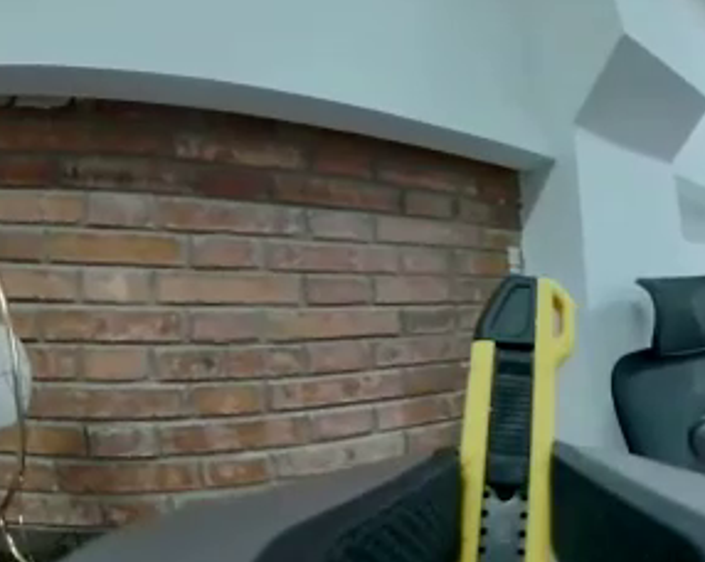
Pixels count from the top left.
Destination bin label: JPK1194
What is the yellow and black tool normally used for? Cutting things like cardboard or tape.
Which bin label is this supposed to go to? It should go to the bin labelled JPK1194.
Depth to the spot at (x=652, y=126), please. Measure in centimetres. 63.1 centimetres.
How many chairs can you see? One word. One
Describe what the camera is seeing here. A yellow and black utility knife is held upright in the gripper, with a brick wall behind it and part of a dark chair on the right.
